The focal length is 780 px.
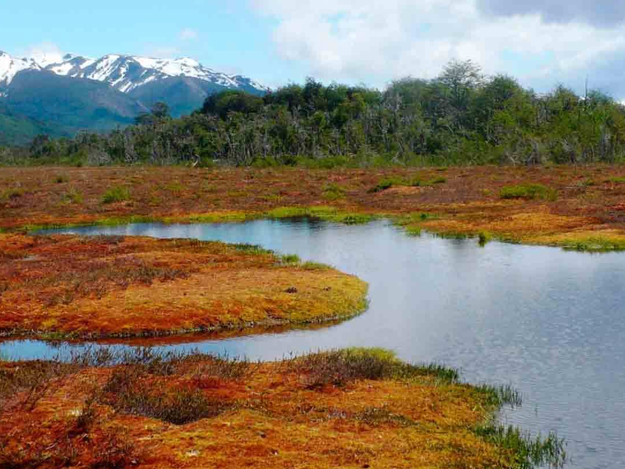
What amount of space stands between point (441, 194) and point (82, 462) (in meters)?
57.9

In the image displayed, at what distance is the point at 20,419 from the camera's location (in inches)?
550

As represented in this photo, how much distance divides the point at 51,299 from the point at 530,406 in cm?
1589

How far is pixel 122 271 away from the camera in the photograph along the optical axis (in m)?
29.5

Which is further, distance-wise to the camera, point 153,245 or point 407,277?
point 153,245

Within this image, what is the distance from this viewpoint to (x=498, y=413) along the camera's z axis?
1519 centimetres

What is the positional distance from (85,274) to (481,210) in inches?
1315

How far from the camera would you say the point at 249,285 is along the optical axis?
27.4 meters

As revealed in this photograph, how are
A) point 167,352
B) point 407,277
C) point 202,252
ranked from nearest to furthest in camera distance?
point 167,352, point 407,277, point 202,252

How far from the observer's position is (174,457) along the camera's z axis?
1211 cm

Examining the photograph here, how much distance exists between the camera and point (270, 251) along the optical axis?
127ft

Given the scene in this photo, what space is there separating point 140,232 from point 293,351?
3081 cm

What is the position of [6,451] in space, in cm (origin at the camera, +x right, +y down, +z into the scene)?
(-496, 353, 1291)

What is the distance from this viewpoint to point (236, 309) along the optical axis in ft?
80.6

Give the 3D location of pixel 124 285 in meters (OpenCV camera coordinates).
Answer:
(-6.48, 1.77, 27.41)

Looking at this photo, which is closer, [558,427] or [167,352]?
[558,427]

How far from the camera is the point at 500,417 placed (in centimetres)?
1499

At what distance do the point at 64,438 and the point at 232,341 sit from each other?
9.43 metres

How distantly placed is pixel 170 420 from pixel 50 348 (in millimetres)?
8933

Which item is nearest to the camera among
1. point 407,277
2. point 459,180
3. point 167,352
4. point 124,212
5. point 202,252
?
point 167,352

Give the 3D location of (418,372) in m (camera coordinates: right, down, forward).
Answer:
(2.47, 3.20, 17.95)

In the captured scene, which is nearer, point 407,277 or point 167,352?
point 167,352

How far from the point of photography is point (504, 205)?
58302 mm
